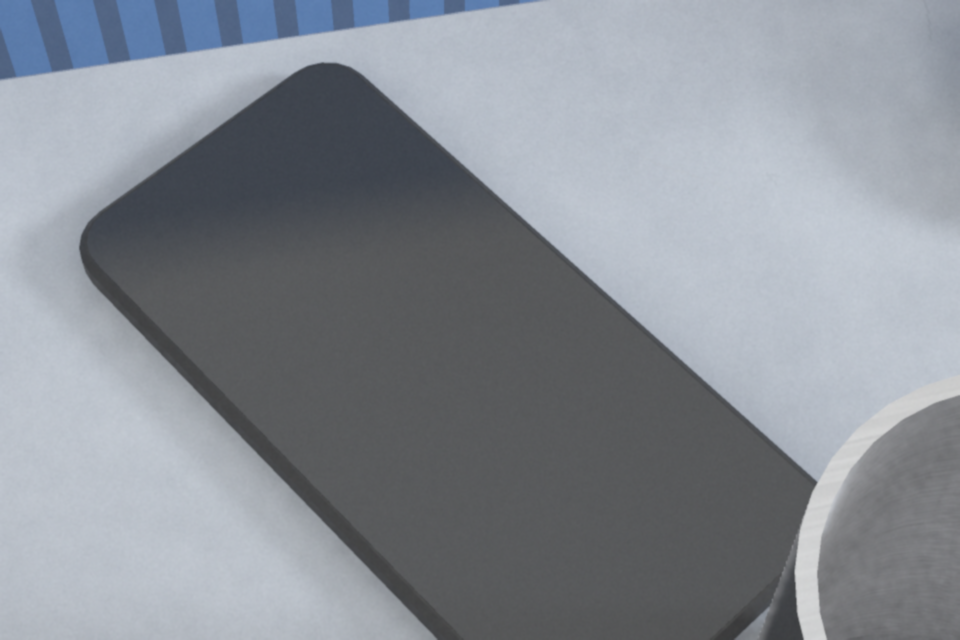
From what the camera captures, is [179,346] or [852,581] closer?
[852,581]

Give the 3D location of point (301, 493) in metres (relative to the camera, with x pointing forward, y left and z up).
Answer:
(0.382, 0.035, -0.034)

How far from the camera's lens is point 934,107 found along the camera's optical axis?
43.6 centimetres

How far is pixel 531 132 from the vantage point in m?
0.431

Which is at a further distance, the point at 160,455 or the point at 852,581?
the point at 160,455

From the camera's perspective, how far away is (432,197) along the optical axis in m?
0.413

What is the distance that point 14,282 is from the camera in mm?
411

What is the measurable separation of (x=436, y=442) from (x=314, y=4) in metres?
0.533

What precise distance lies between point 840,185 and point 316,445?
13.1cm

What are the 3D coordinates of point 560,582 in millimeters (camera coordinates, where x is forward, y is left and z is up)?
(369, -15, -50)

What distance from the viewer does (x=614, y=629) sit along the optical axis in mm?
365

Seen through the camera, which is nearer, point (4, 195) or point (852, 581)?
point (852, 581)

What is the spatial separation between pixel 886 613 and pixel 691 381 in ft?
0.203

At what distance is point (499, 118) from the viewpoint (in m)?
0.433

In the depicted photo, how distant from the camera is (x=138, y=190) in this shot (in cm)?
41.3

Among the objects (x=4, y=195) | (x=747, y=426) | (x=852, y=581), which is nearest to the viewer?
(x=852, y=581)

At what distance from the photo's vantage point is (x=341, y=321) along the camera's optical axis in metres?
0.397

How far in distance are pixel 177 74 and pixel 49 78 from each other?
0.029m

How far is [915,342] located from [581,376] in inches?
2.85

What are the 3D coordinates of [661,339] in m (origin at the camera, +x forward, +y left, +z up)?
(0.405, -0.038, -0.004)

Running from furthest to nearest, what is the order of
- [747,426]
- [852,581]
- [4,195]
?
[4,195] → [747,426] → [852,581]

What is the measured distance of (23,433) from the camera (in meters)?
0.393
